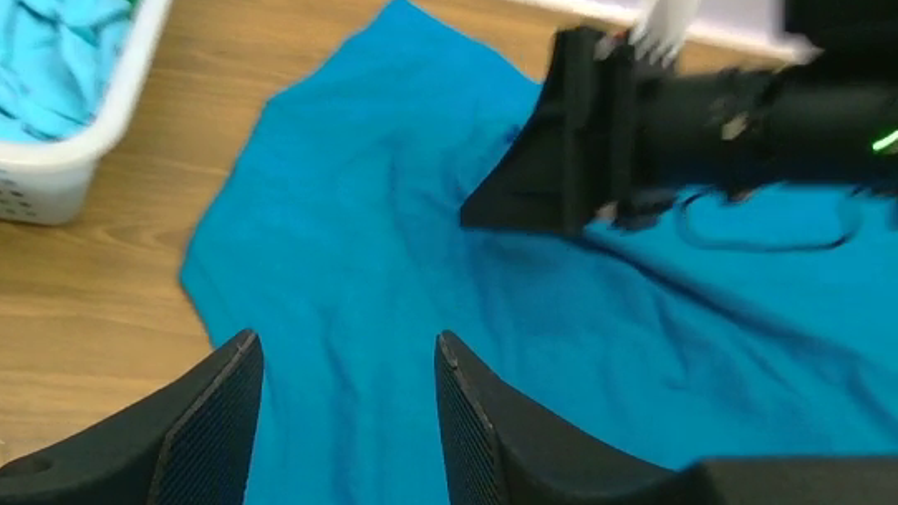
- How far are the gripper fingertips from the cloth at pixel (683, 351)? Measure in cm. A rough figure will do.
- approx. 35 centimeters
